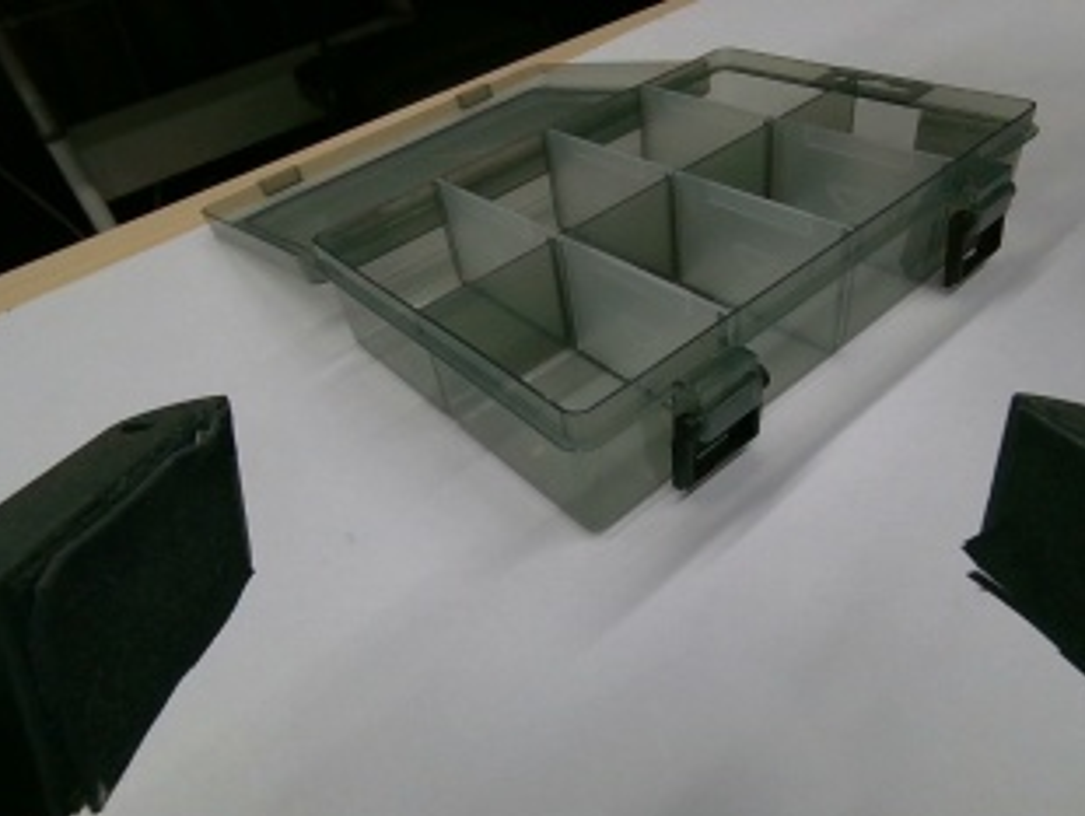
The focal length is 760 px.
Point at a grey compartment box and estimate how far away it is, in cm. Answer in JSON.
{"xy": [635, 236], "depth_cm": 23.7}
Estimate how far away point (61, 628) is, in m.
0.061
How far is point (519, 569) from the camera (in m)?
0.184
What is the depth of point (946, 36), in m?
0.411
